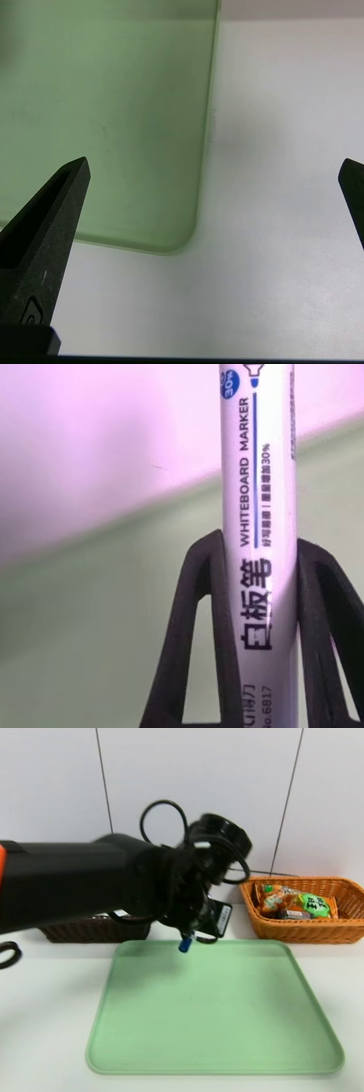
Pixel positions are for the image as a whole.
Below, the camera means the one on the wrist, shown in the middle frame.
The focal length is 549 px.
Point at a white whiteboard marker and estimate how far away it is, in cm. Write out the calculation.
Location: (257, 476)
Edges: (225, 549), (296, 548)
Apparent size = sqrt((296 - 225)^2 + (549 - 548)^2) = 71 px
True size ≈ 1.5 cm
Depth = focal length * true size / apparent size = 549 * 1.5 / 71 = 11.6 cm
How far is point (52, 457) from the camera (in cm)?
27.2
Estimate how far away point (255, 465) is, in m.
0.114
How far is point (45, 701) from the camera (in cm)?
25.1
